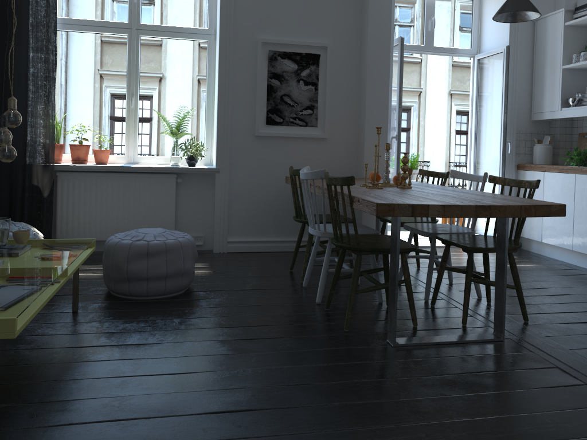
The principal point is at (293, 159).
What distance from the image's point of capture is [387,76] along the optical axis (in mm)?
4681

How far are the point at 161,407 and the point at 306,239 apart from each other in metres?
2.98

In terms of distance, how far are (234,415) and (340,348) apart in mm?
776

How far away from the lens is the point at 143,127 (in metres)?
4.91

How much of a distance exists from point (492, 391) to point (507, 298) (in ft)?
4.80

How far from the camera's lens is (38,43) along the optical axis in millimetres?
4124

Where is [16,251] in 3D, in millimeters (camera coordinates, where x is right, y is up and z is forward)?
(-4393, -1461, 8017)

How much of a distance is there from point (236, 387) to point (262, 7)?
3493mm

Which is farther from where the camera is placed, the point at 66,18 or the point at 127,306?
the point at 66,18

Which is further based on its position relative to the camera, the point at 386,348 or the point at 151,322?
the point at 151,322

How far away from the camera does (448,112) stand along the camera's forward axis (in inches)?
553

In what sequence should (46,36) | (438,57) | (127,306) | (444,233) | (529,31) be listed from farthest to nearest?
(438,57)
(529,31)
(46,36)
(444,233)
(127,306)

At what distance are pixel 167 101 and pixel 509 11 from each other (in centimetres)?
318

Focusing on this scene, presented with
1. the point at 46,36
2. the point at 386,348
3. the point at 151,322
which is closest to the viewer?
the point at 386,348

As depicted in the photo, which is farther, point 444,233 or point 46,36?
point 46,36

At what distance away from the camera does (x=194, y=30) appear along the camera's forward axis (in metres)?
4.97

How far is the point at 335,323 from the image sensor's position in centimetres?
278

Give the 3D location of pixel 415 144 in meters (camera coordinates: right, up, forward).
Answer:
(3.35, 0.43, 13.88)

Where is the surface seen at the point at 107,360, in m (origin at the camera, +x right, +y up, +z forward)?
(-0.82, -0.89, 2.23)

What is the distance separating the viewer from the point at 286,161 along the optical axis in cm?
471

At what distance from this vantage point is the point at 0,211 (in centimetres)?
410

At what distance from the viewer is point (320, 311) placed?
9.82ft

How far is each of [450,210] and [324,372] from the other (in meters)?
0.95
